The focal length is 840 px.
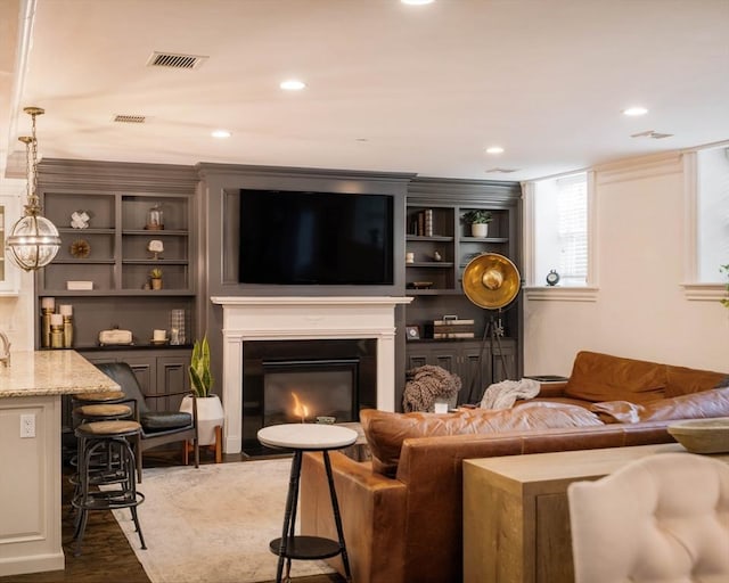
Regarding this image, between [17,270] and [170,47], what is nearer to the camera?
[170,47]

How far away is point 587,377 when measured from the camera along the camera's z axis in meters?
7.19

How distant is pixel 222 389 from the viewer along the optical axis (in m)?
7.45

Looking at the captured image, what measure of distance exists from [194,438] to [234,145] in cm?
231

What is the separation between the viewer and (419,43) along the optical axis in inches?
151

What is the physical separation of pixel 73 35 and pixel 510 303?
5.87 meters

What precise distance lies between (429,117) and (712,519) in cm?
387

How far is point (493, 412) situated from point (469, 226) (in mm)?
5091

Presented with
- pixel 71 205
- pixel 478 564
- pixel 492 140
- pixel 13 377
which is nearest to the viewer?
pixel 478 564

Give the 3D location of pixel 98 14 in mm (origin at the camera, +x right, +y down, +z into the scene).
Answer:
(-1086, -1133, 3449)

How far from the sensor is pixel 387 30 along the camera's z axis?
3652 mm

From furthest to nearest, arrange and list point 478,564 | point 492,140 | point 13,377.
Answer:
point 492,140 → point 13,377 → point 478,564

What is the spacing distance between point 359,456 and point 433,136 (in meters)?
2.57

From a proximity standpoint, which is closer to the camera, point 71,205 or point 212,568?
point 212,568

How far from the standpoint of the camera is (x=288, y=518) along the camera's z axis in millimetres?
3664

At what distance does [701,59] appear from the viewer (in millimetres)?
4105

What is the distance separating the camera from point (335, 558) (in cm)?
413

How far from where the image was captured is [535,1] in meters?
3.31

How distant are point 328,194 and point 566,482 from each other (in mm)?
5091

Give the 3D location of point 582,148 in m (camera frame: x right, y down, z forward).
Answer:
(1.70, -1.12, 6.60)

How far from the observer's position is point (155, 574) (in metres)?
4.25

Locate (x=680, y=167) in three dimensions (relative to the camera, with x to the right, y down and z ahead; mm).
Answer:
(2489, -973, 6648)
